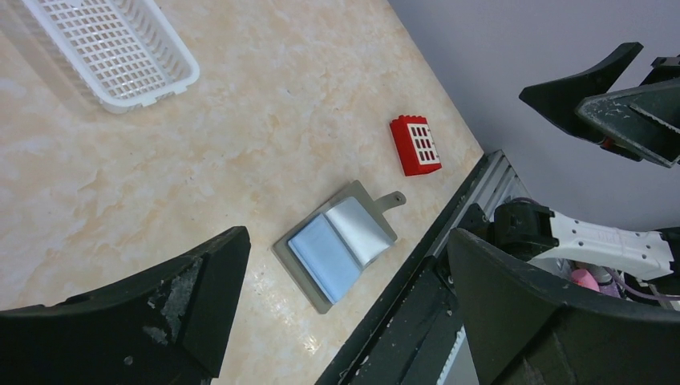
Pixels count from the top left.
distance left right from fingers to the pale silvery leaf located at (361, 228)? About 0.020 metres to the right.
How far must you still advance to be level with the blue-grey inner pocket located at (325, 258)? Approximately 0.131 metres.
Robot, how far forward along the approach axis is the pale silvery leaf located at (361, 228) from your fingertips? 0.183 metres.
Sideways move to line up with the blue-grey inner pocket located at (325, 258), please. About 0.024 metres to the left, I think.
